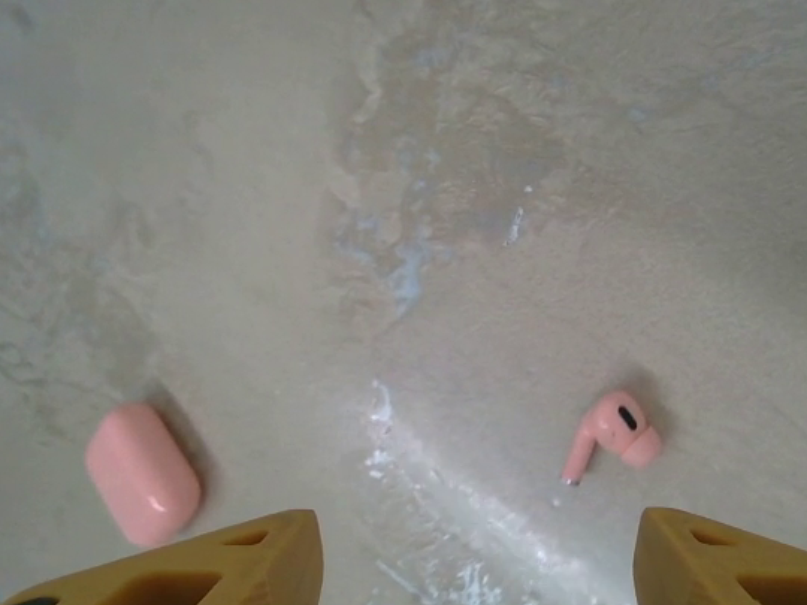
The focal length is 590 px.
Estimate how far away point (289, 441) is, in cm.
23.0
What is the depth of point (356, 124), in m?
0.206
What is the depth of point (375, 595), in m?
0.215
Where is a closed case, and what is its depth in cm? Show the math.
Position in the image: (142, 474)
Opposite edges: (109, 414), (178, 531)
Size in pixels = √((178 - 109)² + (531 - 414)²) = 136 px
Real size ≈ 5.8 cm
Depth = focal length × real size / size in pixels = 590 × 5.8 / 136 = 25.2 cm
